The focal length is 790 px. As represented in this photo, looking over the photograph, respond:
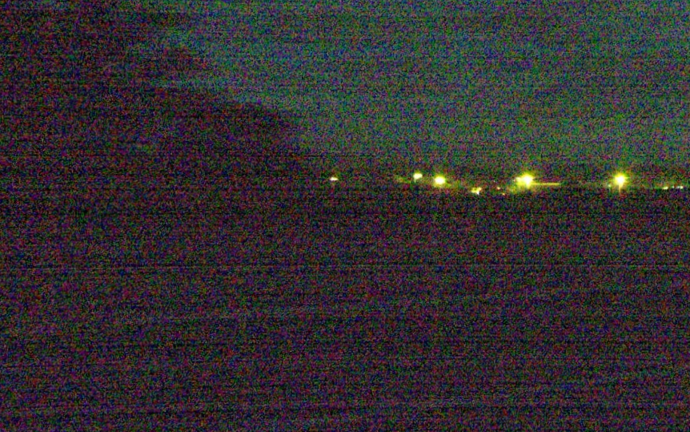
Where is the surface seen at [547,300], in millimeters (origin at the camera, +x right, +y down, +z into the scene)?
(2396, 970, 9133)

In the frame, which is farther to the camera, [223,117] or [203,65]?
[203,65]

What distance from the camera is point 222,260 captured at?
9.53 metres

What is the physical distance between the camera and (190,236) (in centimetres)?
943

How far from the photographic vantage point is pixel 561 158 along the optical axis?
115 feet

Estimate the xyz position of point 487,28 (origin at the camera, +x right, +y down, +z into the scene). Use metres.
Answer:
(6.11, -7.78, 33.34)

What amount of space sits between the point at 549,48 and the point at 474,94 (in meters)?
4.47

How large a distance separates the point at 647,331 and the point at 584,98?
29908 millimetres

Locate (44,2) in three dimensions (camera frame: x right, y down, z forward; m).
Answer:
(-17.11, -12.08, 50.05)

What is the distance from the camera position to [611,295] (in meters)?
9.45

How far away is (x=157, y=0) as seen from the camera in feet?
170

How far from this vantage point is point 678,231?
38.8ft

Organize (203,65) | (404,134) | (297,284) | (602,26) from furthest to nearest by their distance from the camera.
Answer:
(203,65), (602,26), (404,134), (297,284)

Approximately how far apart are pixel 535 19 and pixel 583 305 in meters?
28.1

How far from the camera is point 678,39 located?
37160 mm

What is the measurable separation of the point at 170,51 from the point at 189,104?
5.13 meters

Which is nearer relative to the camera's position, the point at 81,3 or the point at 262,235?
the point at 262,235

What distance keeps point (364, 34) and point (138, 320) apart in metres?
25.0

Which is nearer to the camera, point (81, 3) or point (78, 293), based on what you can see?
point (78, 293)

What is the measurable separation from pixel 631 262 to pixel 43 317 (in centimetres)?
773

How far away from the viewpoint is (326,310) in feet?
28.3

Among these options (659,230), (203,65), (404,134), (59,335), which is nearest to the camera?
(59,335)

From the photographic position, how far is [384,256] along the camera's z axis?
10.2 meters
